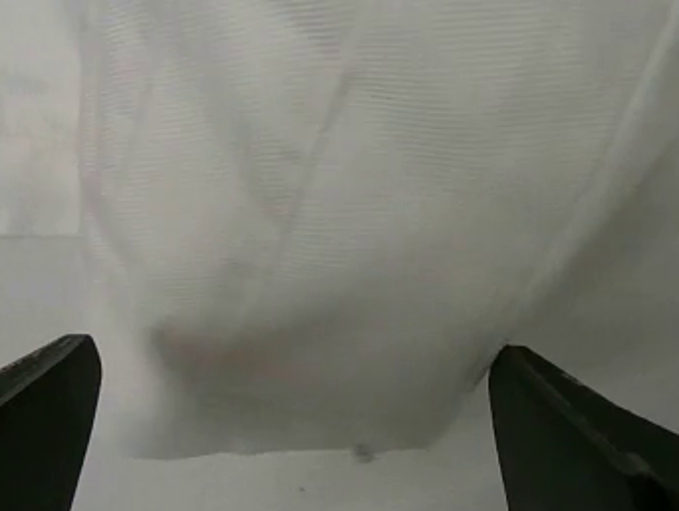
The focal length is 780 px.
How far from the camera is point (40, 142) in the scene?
0.245m

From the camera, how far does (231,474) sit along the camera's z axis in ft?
0.859

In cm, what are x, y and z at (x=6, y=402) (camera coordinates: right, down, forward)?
(-4.7, 2.1, 10.9)

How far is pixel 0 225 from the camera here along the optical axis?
25.5cm

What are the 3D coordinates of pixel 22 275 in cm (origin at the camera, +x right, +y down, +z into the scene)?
(-10.6, 0.7, 25.8)

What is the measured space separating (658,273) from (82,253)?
0.177 m

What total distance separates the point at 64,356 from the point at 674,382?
174 mm

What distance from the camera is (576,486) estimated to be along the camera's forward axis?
10.2 cm

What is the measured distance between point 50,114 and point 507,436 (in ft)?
0.578

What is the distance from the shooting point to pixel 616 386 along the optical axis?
230 millimetres

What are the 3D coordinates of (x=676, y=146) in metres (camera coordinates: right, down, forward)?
(0.091, -0.029, 0.212)

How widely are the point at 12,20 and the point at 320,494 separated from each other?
0.179 m

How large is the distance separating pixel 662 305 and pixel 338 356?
4.35 inches

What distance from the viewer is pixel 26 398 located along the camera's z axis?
11.6 cm

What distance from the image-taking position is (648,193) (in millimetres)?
216

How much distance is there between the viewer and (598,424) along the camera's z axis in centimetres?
10.3

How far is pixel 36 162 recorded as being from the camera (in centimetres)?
24.7
